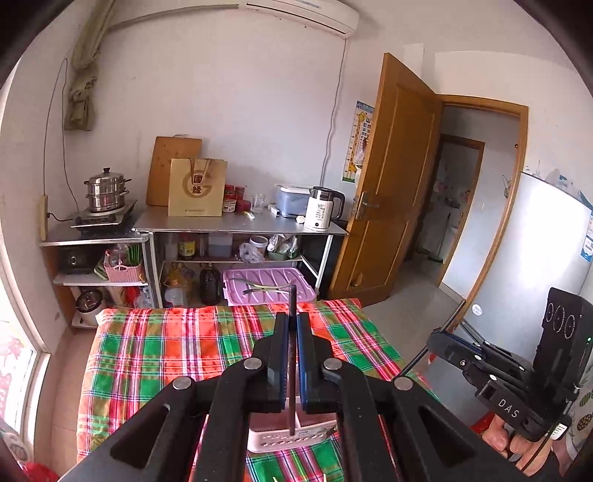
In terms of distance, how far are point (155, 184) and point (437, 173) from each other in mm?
3564

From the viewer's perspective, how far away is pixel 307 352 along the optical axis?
0.085 m

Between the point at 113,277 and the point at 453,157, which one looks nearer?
the point at 113,277

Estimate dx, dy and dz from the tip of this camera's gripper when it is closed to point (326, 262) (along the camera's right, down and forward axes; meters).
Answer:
(0.203, -0.018, 1.285)

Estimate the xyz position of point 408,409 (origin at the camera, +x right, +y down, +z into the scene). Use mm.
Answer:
(35, 45, 52)

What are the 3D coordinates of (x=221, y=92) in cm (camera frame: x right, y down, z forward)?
(-45.6, -104.9, 109.0)

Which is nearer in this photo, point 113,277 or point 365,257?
point 113,277

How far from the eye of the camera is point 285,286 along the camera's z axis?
1.426 m

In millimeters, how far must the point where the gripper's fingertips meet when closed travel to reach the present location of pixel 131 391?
423

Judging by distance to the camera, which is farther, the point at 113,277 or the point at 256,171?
the point at 256,171

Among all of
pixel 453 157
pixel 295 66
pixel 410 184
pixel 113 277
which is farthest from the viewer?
pixel 453 157

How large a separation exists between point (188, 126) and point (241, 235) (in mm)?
829

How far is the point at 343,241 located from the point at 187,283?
3.532ft

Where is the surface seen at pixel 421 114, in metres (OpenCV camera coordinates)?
(0.929, -1.050, 1.210)

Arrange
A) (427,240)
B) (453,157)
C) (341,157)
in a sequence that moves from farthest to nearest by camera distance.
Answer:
(427,240) → (453,157) → (341,157)

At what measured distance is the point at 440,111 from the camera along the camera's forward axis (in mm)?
1280

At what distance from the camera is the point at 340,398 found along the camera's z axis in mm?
64

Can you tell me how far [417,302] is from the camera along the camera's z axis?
2.172 metres

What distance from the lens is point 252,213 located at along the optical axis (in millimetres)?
1369

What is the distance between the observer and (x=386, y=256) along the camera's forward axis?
1738mm

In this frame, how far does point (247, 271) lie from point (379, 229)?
0.963 m

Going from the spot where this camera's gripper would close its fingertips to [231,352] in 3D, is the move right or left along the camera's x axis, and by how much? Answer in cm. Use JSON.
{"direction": "left", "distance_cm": 14.0}

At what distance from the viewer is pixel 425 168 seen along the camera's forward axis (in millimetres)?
1493

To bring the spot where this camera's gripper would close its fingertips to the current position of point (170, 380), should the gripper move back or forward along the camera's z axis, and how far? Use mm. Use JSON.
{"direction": "forward", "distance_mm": 233}

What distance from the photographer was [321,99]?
4.338ft

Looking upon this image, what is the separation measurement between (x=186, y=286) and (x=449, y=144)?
11.903 ft

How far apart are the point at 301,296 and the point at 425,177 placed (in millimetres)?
1365
